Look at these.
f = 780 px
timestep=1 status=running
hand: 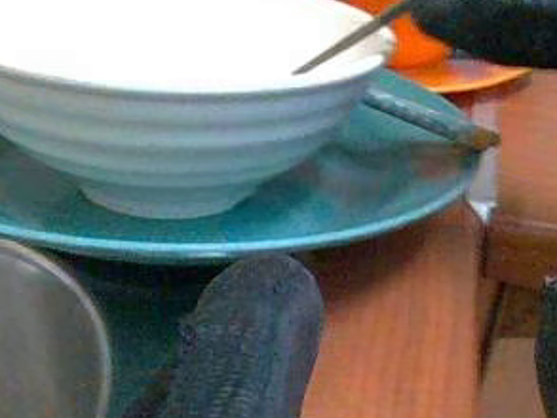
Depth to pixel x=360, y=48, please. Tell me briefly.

Approximately 29.5 cm.

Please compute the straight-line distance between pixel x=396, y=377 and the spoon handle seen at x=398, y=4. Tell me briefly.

Approximately 11.8 cm.

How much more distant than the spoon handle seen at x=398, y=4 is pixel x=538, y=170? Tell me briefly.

Estimated 12.0 cm.

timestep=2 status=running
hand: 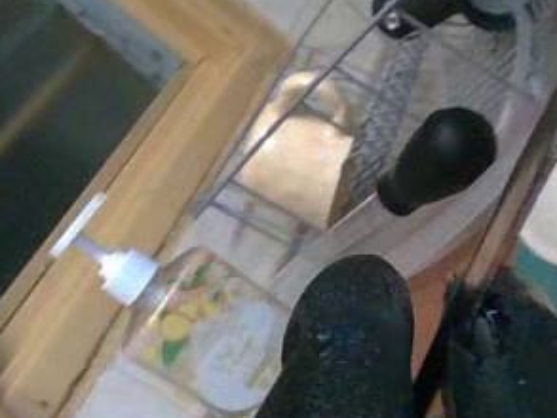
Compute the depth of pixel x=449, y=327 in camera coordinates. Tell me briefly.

Approximately 8.5 cm.

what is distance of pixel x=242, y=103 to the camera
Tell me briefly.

Maybe 71.5 cm.

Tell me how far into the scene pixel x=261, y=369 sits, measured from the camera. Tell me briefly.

43.3 cm, roughly.

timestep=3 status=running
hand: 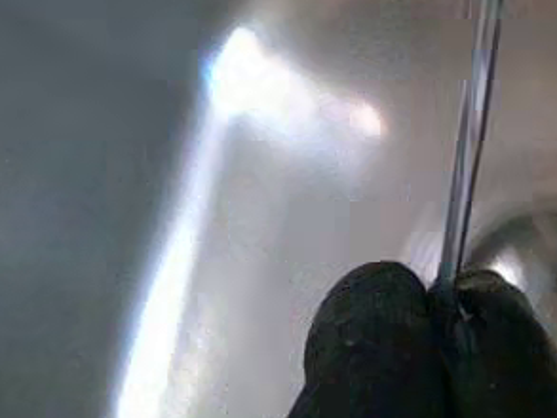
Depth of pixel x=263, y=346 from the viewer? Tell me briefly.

Estimated at 33.0 cm.

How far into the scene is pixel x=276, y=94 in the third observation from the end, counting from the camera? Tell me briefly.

Maybe 22.3 cm.

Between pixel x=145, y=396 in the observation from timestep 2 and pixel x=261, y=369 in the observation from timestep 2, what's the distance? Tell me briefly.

About 13.2 cm, straight-line.

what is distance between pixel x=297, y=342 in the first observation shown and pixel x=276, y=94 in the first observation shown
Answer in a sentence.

That's roughly 14.5 cm.

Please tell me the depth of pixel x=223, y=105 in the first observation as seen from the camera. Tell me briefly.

About 21.8 cm.

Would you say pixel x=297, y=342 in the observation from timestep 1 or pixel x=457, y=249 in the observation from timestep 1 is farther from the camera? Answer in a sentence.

It would be pixel x=457, y=249 in the observation from timestep 1.

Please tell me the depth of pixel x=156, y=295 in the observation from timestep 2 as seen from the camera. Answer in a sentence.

I'd say 43.2 cm.

